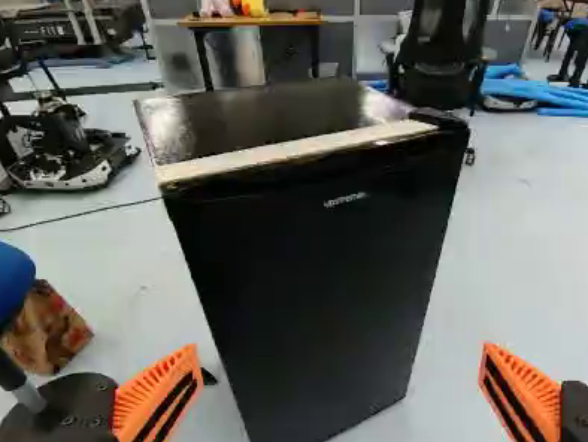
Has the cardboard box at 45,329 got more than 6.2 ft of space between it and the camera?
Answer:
No
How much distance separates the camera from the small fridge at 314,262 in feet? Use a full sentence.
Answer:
The camera's distance to the small fridge at 314,262 comes out to 1.8 ft.
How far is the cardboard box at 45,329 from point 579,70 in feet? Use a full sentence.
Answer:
The 3D distance between the cardboard box at 45,329 and point 579,70 comes to 14.9 ft.
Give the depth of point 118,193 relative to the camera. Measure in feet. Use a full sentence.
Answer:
The estimated depth of point 118,193 from the camera is 7.3 ft.
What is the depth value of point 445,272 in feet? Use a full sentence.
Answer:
The depth of point 445,272 is 4.7 ft.
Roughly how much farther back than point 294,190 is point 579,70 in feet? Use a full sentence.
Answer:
Along the viewing axis, point 579,70 lies beyond point 294,190 by 9.5 ft.
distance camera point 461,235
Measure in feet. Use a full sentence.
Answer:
Point 461,235 appears at a camera distance of 5.3 ft.
